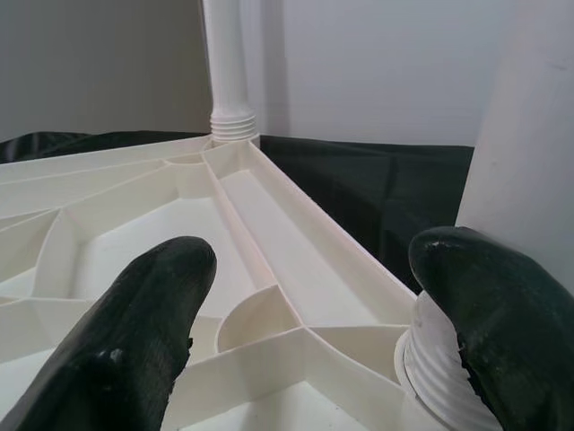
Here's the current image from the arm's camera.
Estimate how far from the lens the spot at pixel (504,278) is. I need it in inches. 2.7 inches
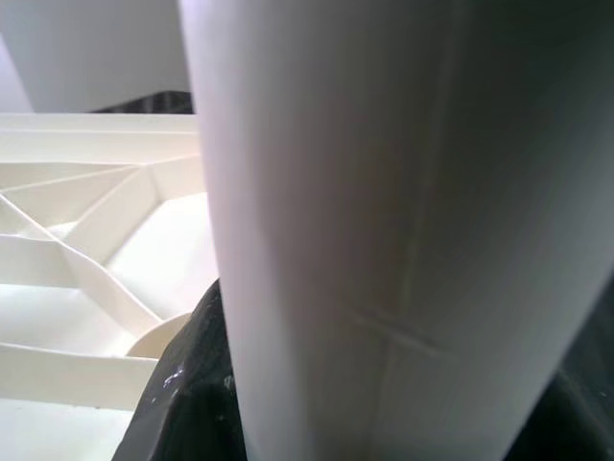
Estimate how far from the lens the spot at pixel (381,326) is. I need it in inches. 2.1 inches
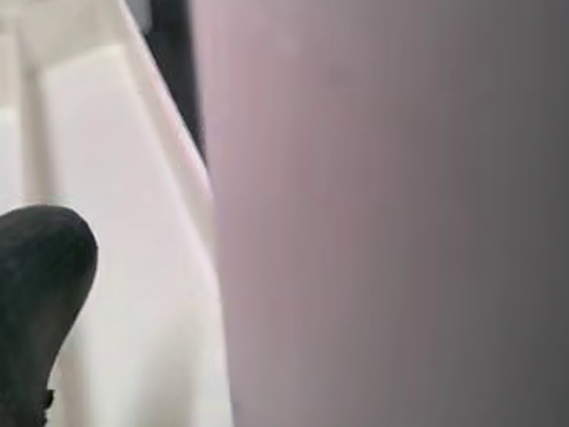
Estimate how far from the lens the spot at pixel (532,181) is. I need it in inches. 1.8 inches
